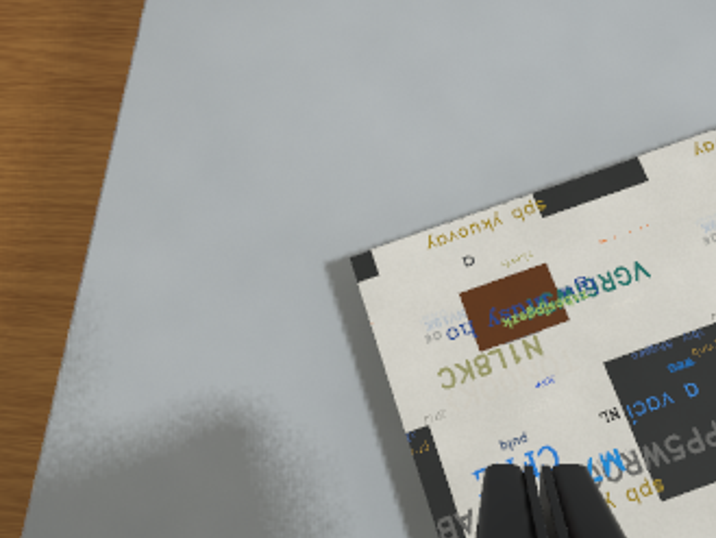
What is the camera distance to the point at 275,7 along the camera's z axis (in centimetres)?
26.1

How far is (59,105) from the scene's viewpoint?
4.535 ft

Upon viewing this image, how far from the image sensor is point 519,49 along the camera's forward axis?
24.0 cm

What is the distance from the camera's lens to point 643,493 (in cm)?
18.0

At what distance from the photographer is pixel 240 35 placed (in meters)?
0.260

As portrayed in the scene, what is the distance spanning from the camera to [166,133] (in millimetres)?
253

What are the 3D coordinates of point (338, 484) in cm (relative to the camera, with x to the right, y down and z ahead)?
(-0.5, 5.7, 20.9)

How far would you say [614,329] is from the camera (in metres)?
0.193

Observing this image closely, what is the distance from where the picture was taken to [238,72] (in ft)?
0.838

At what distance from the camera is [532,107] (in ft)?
0.765
